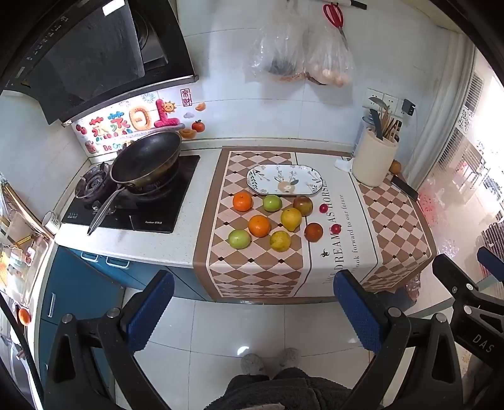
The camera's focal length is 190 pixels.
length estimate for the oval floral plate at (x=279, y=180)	0.277m
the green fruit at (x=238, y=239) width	0.064m
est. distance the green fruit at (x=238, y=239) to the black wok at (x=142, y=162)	0.548m
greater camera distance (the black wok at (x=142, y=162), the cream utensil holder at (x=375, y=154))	the black wok
